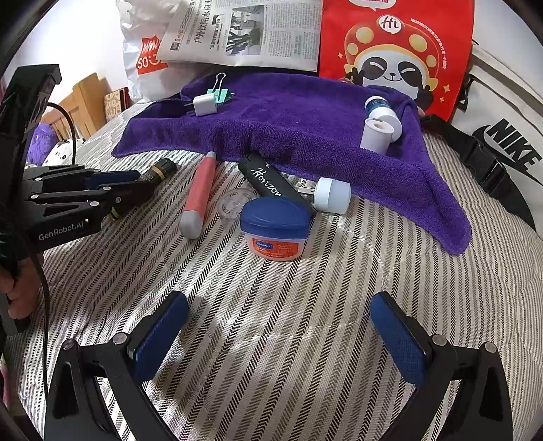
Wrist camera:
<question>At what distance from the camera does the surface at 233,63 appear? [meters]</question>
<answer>About 0.284 m.</answer>
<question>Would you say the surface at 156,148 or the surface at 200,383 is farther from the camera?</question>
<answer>The surface at 156,148.</answer>
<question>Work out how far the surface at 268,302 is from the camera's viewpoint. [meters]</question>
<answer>About 0.110 m.</answer>
